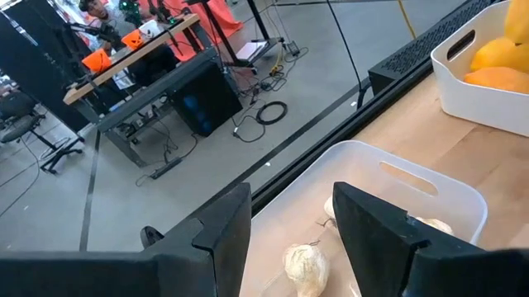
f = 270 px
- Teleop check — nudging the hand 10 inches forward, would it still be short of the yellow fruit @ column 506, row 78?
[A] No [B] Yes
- [A]
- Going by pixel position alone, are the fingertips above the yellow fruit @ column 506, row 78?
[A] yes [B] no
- [B]
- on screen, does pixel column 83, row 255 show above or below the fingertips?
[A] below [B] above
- [A]
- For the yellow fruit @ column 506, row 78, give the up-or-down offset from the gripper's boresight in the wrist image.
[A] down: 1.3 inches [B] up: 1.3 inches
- [B]
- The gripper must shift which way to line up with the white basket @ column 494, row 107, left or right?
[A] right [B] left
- [A]
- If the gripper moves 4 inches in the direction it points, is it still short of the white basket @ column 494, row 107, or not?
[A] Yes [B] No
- [A]
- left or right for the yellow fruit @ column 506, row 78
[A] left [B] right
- [B]
